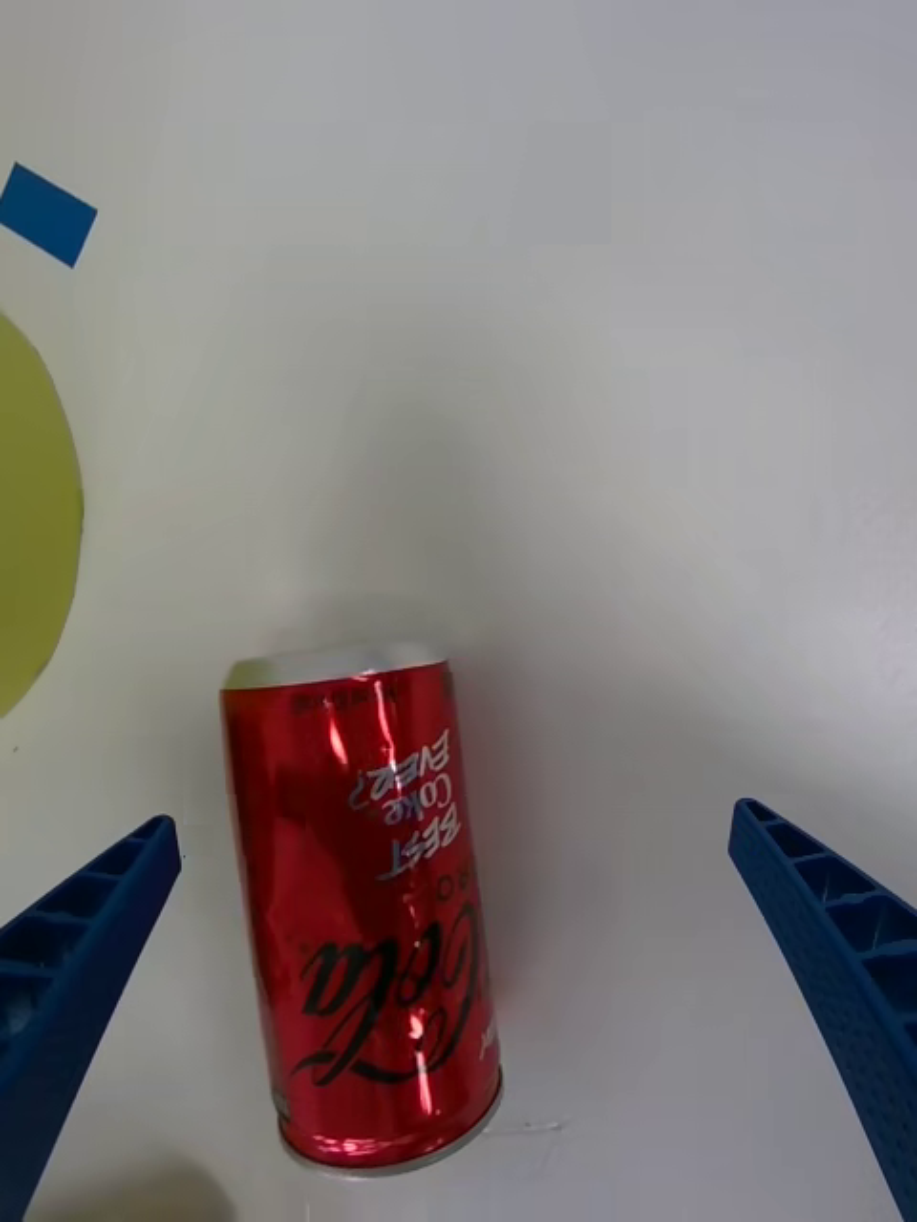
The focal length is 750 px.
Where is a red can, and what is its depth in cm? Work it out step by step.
Position in the image: (365, 907)
Edges: (331, 652), (396, 1169)
Apparent span = √((396 - 331)² + (1169 - 652)²) = 521 px
Actual span ≈ 10.3 cm
Distance from the camera = focal length · actual span / apparent span = 750 · 10.3 / 521 = 14.8 cm
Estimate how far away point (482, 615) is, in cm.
19.1
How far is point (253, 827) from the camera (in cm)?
15.3
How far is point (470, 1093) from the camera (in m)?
0.154
